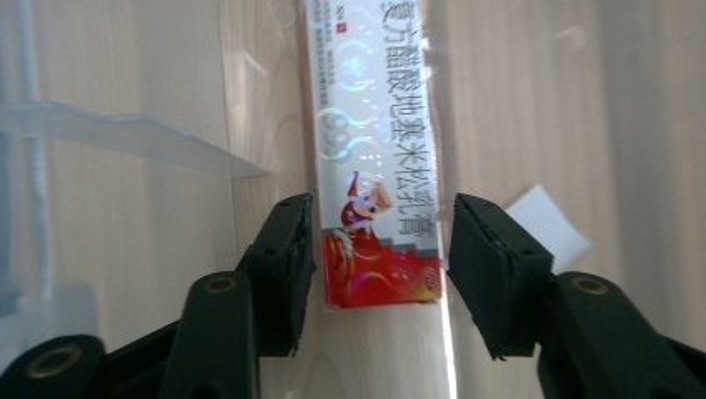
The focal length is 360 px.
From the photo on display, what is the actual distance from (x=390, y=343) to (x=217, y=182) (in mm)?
97

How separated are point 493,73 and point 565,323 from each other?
11.5cm

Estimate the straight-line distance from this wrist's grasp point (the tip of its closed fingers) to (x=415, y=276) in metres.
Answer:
0.018

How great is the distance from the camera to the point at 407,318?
0.147 m

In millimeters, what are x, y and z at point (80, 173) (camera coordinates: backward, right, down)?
(-147, -111, -11)

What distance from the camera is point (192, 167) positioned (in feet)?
0.482

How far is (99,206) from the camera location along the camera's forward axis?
0.147 meters

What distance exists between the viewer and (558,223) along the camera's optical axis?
0.146 meters

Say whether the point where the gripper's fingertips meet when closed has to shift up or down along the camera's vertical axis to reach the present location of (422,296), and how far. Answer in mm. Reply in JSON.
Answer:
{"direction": "down", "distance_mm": 19}

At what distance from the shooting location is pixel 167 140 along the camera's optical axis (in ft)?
0.481

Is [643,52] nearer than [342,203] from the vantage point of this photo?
No

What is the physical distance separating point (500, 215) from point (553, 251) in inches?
2.95

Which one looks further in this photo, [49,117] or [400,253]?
[49,117]

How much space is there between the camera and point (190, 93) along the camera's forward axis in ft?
0.482

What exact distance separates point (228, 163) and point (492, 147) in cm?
10.8

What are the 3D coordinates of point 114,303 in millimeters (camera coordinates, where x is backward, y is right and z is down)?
(-147, -97, 42)

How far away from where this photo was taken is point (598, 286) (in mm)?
69

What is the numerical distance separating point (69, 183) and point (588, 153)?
0.700 ft

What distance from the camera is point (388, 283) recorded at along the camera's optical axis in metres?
0.117

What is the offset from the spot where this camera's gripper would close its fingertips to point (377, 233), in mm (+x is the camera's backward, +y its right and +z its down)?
(-1, -1, 2)

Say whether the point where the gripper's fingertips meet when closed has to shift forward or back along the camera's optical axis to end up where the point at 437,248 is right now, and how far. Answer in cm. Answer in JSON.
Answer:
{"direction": "back", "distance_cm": 1.7}

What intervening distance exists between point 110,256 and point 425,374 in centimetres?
13.7

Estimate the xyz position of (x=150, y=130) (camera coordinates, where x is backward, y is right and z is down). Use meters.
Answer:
(-0.147, -0.082, -0.029)

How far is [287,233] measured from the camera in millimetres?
82
